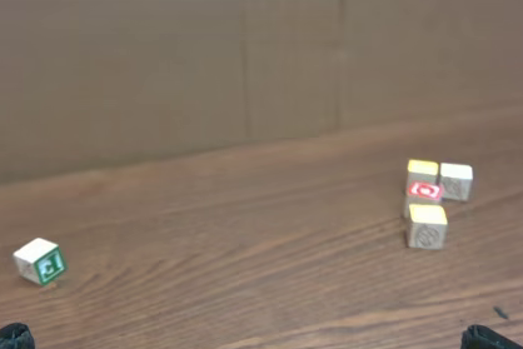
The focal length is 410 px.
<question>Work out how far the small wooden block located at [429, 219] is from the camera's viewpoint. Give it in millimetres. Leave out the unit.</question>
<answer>369</answer>
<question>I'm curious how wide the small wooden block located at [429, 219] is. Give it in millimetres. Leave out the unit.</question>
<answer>31</answer>
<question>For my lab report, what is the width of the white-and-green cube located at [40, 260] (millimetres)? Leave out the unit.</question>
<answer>41</answer>
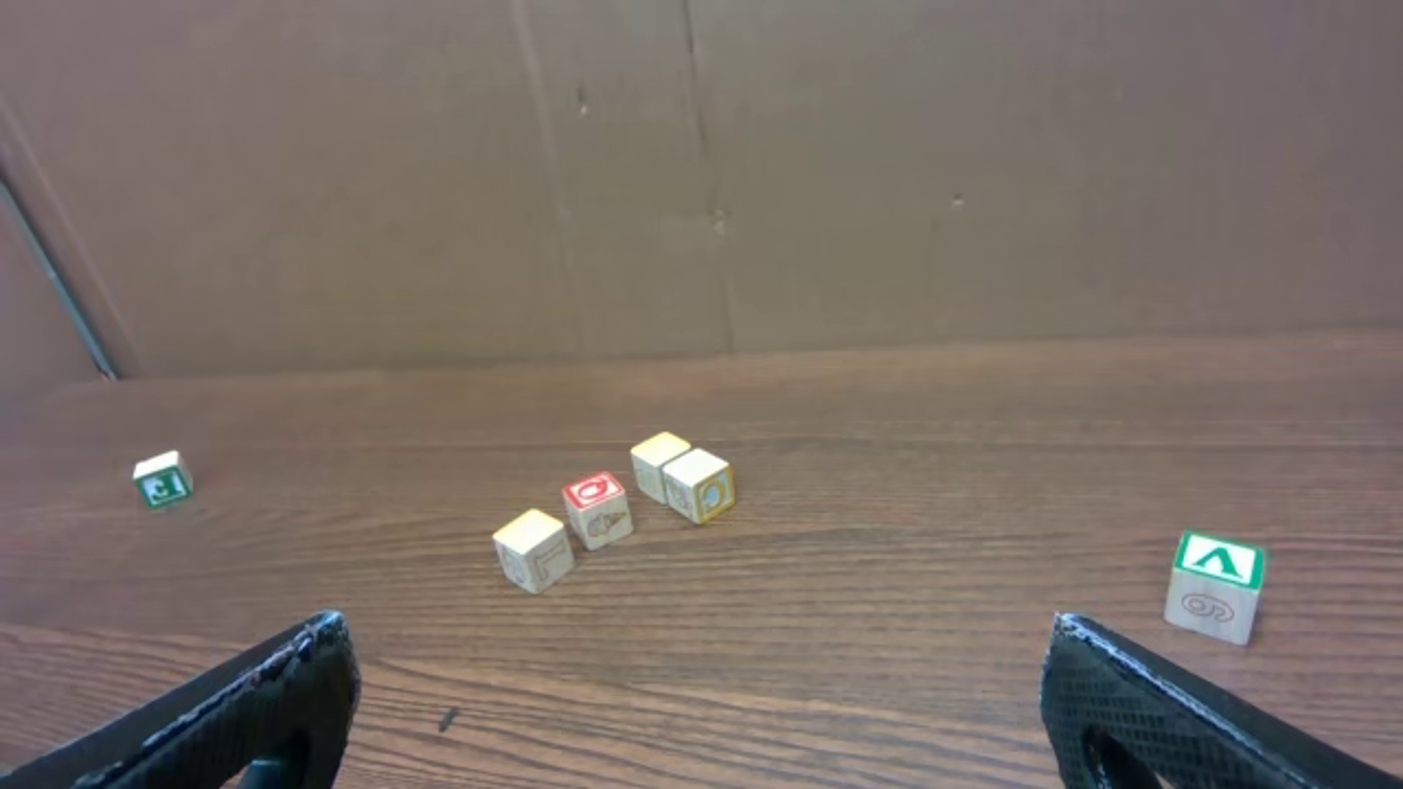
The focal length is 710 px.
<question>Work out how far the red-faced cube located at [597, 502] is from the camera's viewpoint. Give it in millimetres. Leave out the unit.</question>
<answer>414</answer>
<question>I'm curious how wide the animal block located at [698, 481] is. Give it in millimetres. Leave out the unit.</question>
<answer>40</answer>
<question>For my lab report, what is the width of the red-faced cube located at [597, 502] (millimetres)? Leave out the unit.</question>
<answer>34</answer>
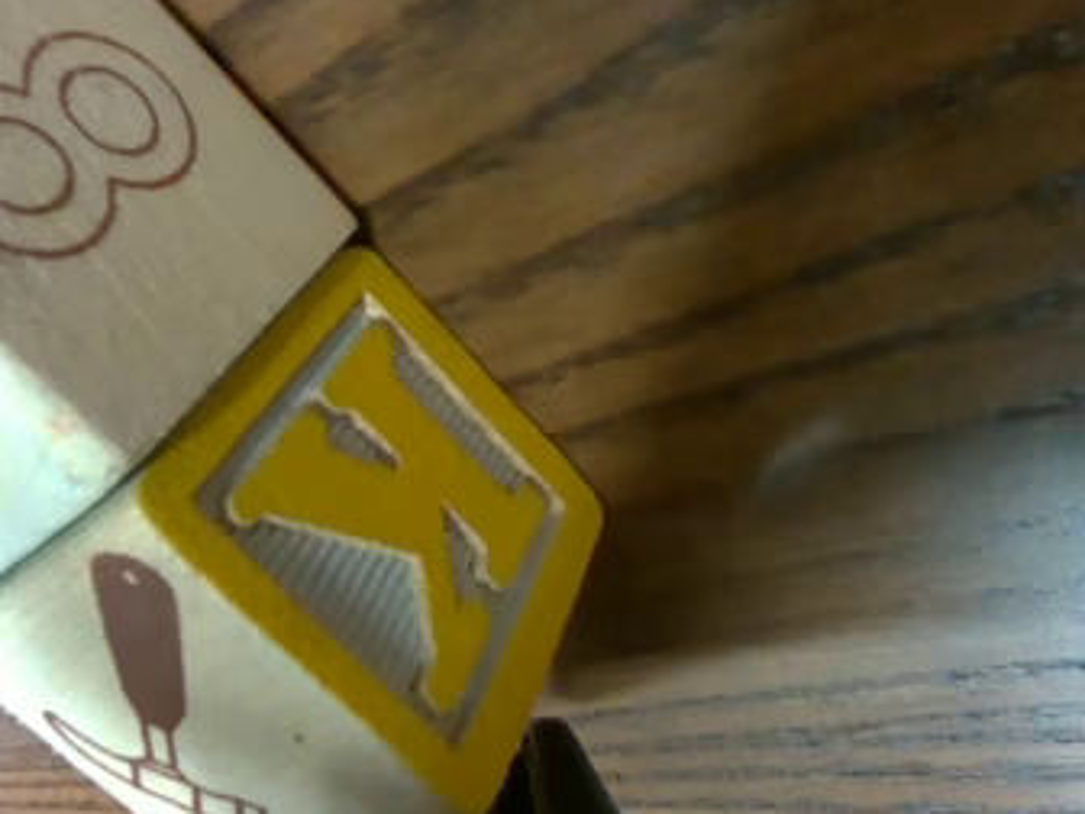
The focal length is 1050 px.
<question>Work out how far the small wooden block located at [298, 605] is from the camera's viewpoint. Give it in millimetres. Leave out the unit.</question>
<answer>64</answer>
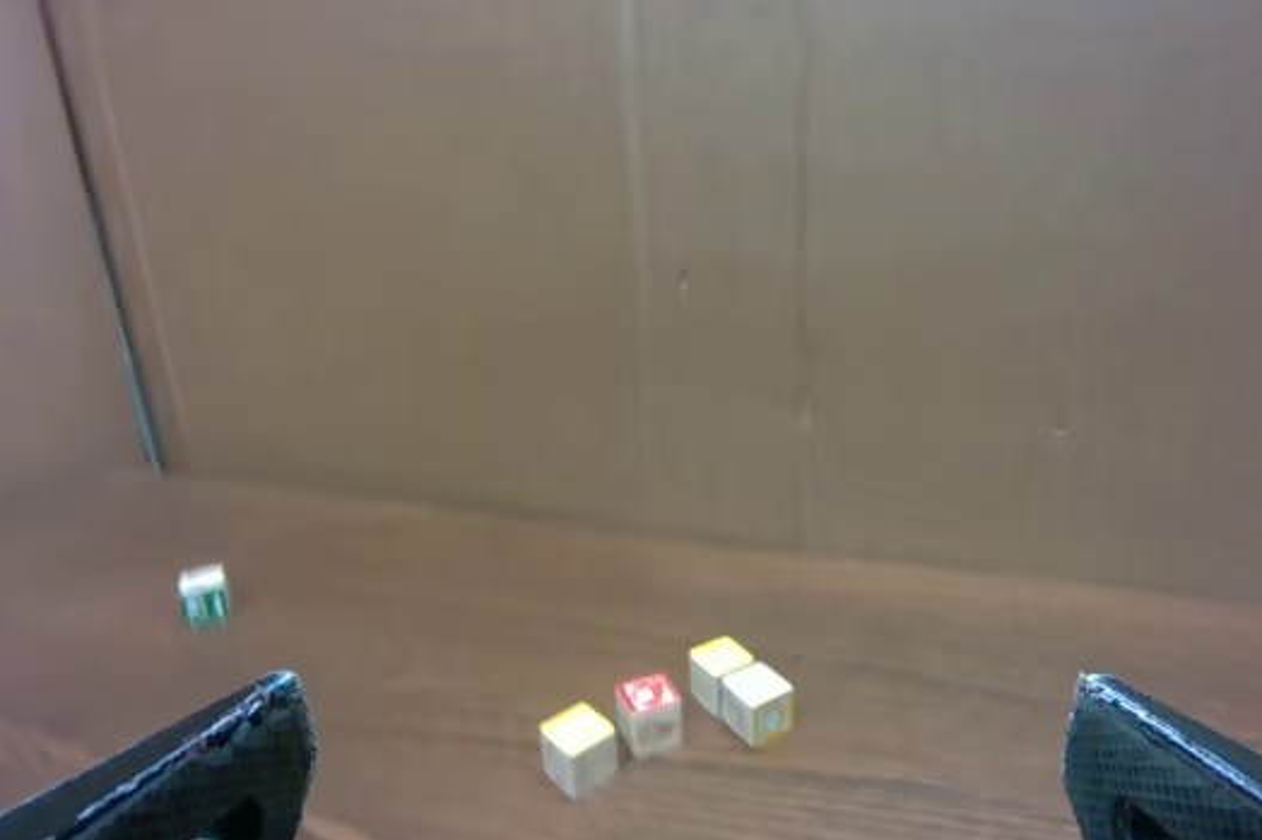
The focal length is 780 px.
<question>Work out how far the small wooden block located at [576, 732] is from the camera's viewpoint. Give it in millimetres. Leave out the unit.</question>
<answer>414</answer>
